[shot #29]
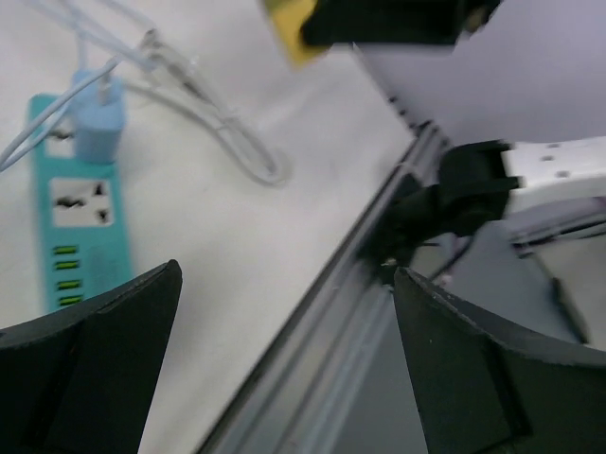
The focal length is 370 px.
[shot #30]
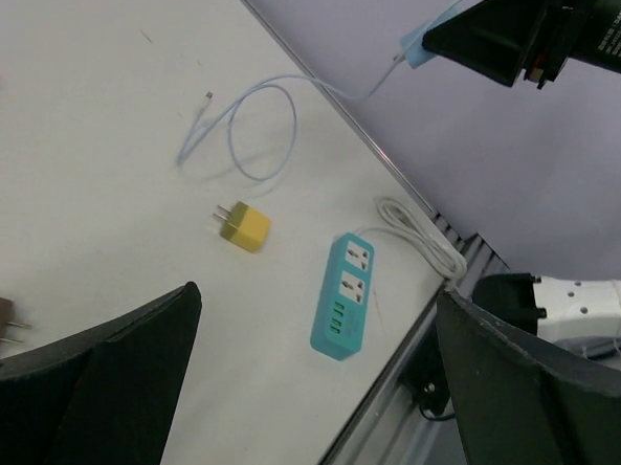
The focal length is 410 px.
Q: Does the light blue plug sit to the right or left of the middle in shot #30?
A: right
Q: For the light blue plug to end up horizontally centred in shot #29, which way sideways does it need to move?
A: right
